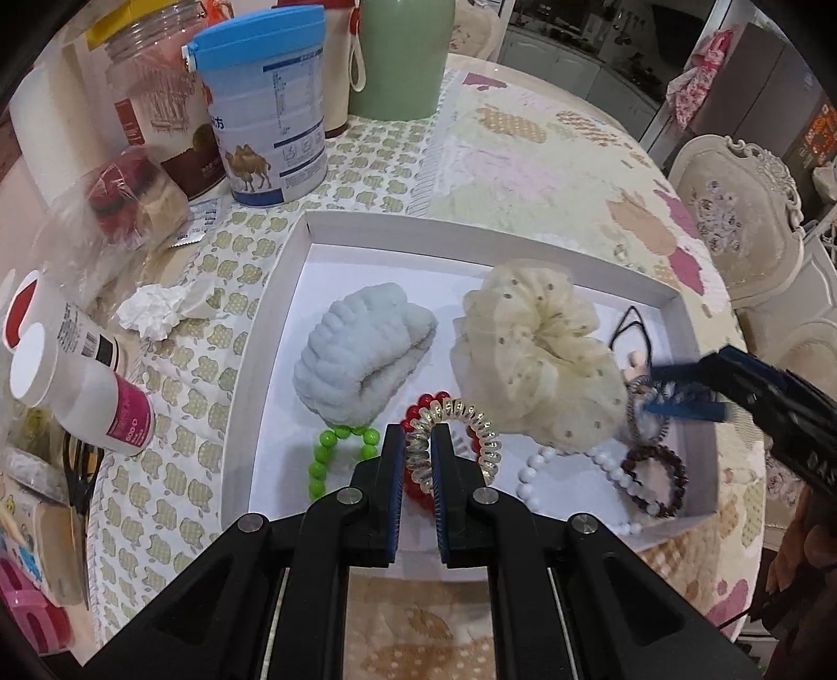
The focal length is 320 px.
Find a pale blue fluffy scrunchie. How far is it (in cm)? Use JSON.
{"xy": [361, 356], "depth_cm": 14.9}
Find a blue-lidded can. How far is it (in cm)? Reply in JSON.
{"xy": [267, 105], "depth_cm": 15.9}
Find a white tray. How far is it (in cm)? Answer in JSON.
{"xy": [272, 335], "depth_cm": 18.4}
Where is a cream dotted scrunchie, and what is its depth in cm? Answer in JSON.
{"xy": [529, 361], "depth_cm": 17.1}
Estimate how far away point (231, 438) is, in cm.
13.8
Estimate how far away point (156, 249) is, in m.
0.195
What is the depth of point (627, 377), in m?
0.208
